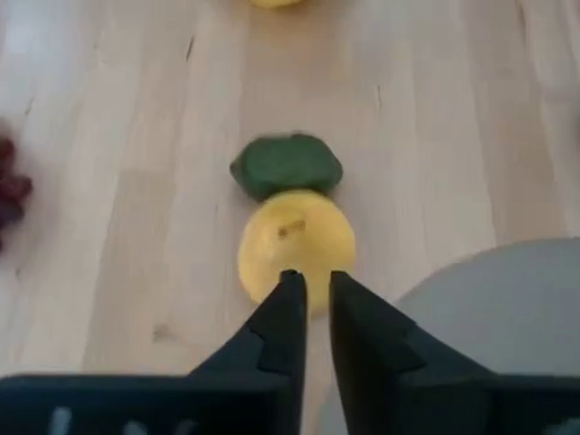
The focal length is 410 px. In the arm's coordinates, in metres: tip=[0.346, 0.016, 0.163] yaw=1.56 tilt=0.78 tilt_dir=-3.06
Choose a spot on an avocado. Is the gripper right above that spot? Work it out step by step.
Avocado: at (286, 165)
Going straight down, the gripper lands at: (309, 361)
Offset right in the image ≈ -0.011 m
Offset up in the image ≈ 0.125 m
Image right, in the arm's axes = (cos(yaw), sin(yaw)) = (cos(1.56), sin(1.56)) = (0.011, 1.000)
Image up, in the arm's axes = (-sin(yaw), cos(yaw)) = (-1.000, 0.011)
Move = offset right · image right + offset up · image up = -0.011 · (0.011, 1.000) + 0.125 · (-1.000, 0.011) = (-0.125, -0.010) m
Target = tip + move = (0.346, 0.016) + (-0.125, -0.010) = (0.221, 0.006) m
Length of the move = √((-0.125)² + (-0.010)²) = 0.125 m
Lined up (within 0.02 m)? 0.125 ≥ 0.02, so no
